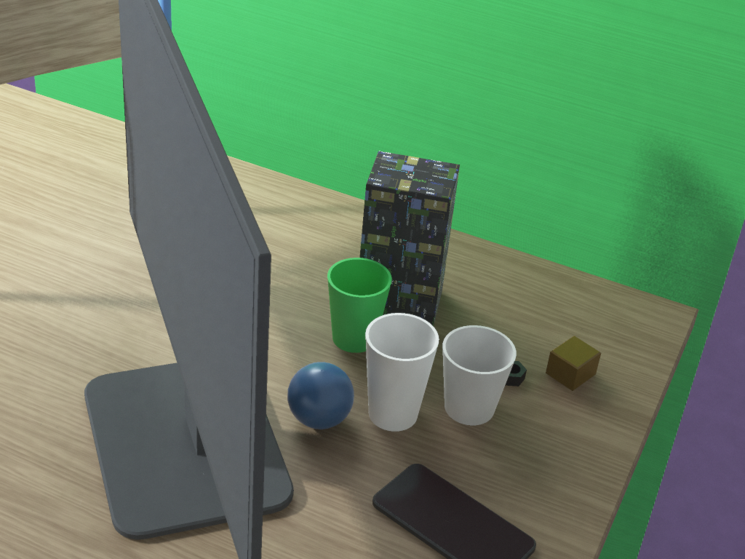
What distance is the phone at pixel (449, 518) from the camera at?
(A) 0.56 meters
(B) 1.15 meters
(B) 1.15 meters
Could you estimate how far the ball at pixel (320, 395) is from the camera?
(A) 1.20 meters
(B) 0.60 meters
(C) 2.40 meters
(A) 1.20 meters
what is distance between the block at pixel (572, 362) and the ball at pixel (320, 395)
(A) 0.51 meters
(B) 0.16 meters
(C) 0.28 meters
(C) 0.28 meters
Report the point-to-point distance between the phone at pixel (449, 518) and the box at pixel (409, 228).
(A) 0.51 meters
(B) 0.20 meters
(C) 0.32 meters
(C) 0.32 meters
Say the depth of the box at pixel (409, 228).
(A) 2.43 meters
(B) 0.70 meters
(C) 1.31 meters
(C) 1.31 meters
